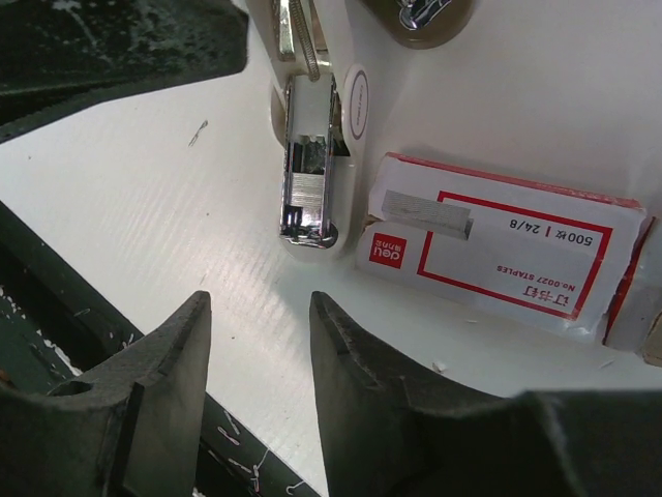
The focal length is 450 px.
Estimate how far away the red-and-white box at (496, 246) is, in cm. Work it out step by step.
Real span ~ 3.7 cm
Edge pixels: (479, 308), (515, 178)
Span in the image = sqrt((515 - 479)**2 + (308 - 178)**2) = 135 px
Depth = focal length * real span / span in the image = 450 * 3.7 / 135 = 12.3 cm
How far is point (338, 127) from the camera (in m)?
0.139
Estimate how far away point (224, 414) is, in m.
0.192
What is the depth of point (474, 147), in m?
0.138
